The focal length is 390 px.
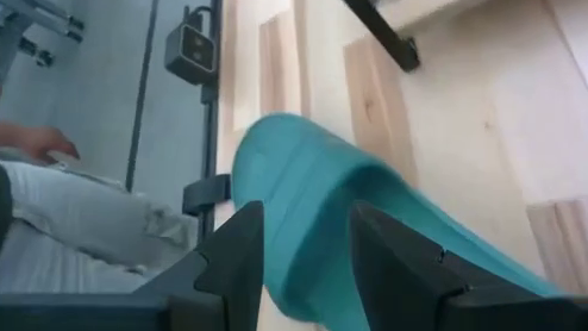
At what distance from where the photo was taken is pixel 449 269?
0.226 feet

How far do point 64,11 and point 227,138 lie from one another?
3432mm

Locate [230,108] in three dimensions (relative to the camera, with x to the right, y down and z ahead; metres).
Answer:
(-0.064, -0.056, 0.380)

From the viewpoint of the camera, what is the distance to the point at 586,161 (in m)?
0.202

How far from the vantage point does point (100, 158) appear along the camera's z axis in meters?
2.180

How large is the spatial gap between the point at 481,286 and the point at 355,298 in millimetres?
168

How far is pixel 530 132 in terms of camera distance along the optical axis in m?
0.219

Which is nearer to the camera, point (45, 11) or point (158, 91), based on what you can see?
point (158, 91)

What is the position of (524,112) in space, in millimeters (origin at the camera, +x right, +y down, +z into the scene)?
(129, -30, 224)

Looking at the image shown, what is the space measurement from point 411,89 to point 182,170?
5.077 ft

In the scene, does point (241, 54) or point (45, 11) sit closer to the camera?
point (241, 54)

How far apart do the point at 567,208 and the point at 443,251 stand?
0.165 metres

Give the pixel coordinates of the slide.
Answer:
(341, 206)

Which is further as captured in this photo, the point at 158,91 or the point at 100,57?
the point at 100,57

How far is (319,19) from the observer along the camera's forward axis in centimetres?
34.1

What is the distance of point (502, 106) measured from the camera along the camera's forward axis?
231 millimetres

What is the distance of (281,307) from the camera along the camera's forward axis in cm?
21.3

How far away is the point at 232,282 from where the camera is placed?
0.063 meters
